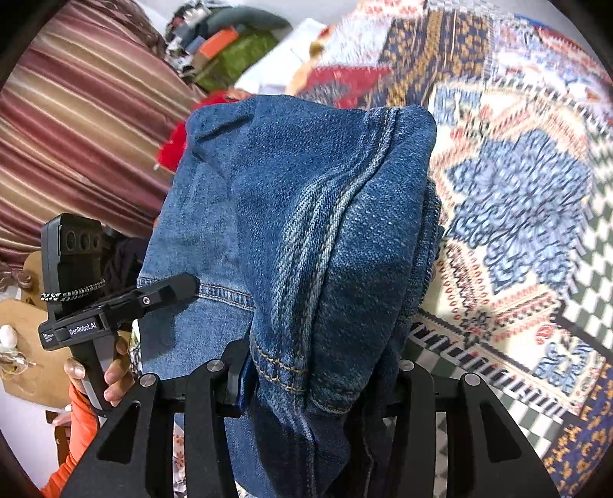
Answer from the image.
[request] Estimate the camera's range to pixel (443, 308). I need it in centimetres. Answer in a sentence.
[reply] In this image, the depth of pixel (443, 308) is roughly 14.9 centimetres.
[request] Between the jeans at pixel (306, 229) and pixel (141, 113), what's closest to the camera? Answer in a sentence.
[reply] When the jeans at pixel (306, 229) and pixel (141, 113) are compared by distance to the camera, the closer is the jeans at pixel (306, 229).
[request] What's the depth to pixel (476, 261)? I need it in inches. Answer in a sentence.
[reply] Measured from the camera, pixel (476, 261) is 5.6 inches away.
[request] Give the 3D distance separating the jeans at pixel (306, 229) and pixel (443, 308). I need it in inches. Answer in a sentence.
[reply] The segment joining the jeans at pixel (306, 229) and pixel (443, 308) has a length of 5.4 inches.
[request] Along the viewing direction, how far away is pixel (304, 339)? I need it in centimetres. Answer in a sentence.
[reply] Pixel (304, 339) appears at a camera distance of 6.5 centimetres.
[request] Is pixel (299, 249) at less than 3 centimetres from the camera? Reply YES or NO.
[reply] NO
